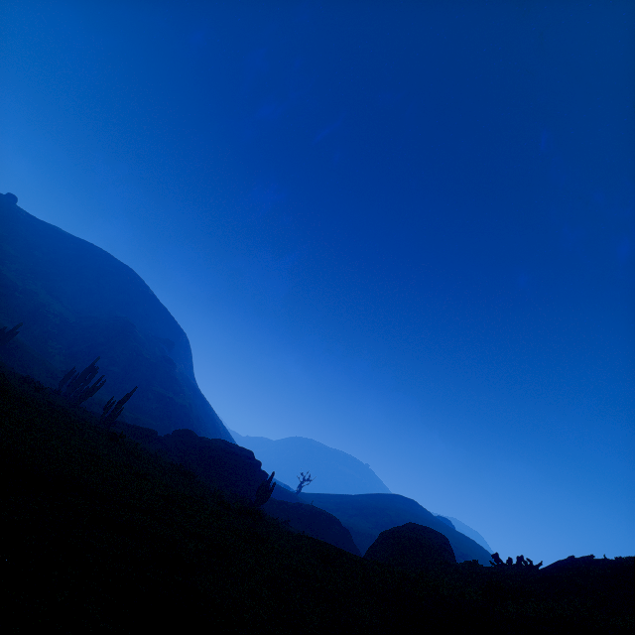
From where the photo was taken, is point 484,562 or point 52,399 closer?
point 52,399

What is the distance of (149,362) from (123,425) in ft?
157

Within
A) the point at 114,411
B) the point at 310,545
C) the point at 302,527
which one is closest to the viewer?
the point at 310,545

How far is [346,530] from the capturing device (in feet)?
145

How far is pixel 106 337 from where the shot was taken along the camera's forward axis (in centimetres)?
7475

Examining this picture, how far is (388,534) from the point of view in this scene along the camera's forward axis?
21.9 m

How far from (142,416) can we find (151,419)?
181 cm

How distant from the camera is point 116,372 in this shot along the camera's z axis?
68.0 metres

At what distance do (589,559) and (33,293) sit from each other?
94017 mm

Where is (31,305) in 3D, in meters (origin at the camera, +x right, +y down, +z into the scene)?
(-59.17, -2.56, 65.62)

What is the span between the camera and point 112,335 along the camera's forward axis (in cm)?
7656

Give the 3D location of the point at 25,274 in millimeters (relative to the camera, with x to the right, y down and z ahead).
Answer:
(-68678, -10144, 74625)

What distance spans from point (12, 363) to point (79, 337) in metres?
32.8

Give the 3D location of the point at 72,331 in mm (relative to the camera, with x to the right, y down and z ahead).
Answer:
(-53922, 3172, 70000)

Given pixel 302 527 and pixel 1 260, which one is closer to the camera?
pixel 302 527

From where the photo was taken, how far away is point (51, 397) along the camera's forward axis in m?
23.6

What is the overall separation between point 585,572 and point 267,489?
68.7 ft

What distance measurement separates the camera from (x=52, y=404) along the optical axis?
17469 millimetres

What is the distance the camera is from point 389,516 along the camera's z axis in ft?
244

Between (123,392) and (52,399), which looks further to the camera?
(123,392)

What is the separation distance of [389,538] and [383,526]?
58.8m

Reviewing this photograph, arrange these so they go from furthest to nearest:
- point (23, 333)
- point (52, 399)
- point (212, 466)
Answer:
point (23, 333), point (212, 466), point (52, 399)

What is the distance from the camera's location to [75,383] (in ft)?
116
